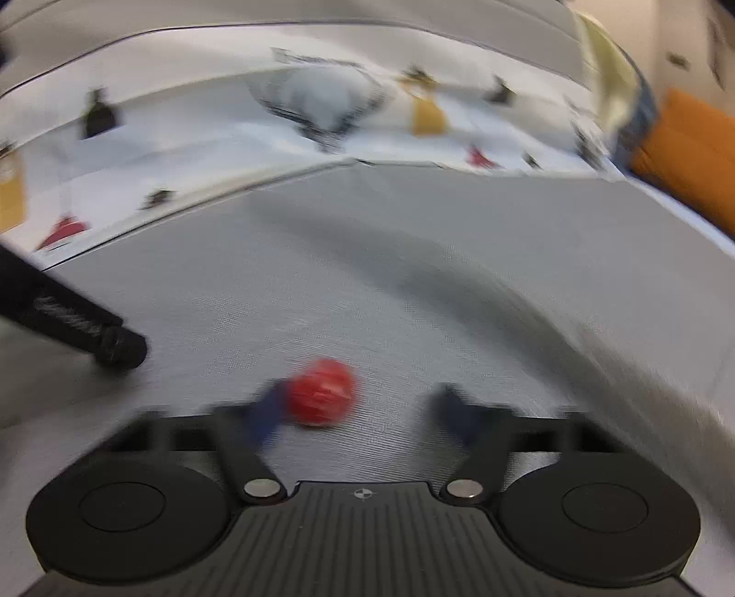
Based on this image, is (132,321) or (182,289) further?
(182,289)

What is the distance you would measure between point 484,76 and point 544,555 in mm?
613

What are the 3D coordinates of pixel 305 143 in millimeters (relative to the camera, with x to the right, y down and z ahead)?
(-77, -212, 404)

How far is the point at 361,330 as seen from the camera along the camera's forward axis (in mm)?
185

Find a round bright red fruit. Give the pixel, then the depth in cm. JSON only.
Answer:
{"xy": [323, 392], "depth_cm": 13.7}

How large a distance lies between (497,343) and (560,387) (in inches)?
1.68

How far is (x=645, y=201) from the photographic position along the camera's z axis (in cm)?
47.5

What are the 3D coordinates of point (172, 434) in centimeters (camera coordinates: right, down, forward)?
(-4.8, 3.1, 7.2)

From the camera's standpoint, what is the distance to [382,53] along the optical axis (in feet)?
1.269

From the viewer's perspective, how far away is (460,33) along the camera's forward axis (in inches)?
16.03

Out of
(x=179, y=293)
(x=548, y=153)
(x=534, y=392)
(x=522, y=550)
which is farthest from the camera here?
(x=548, y=153)

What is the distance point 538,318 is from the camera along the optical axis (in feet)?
0.575

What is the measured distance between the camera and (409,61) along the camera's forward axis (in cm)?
40.4

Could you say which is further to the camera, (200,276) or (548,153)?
(548,153)

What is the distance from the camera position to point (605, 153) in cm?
61.3

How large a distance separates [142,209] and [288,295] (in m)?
0.243

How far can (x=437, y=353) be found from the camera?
0.565 feet

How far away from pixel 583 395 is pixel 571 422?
8.9cm
